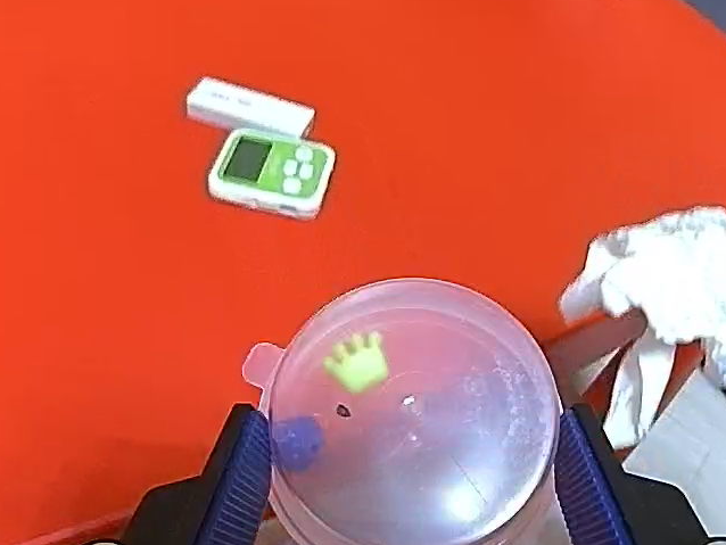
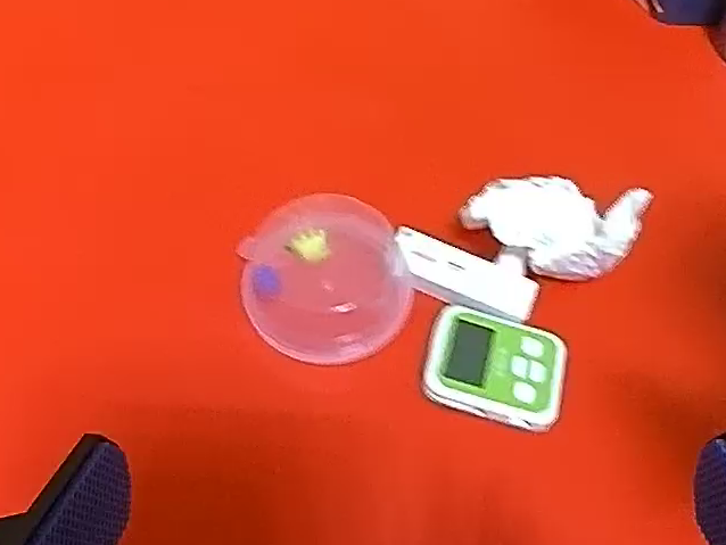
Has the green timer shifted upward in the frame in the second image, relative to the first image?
no
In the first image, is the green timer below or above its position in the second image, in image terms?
above
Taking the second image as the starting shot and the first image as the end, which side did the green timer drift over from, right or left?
right
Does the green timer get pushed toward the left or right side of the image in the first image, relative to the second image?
left
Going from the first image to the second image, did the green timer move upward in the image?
no
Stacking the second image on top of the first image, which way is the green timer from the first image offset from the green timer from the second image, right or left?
left
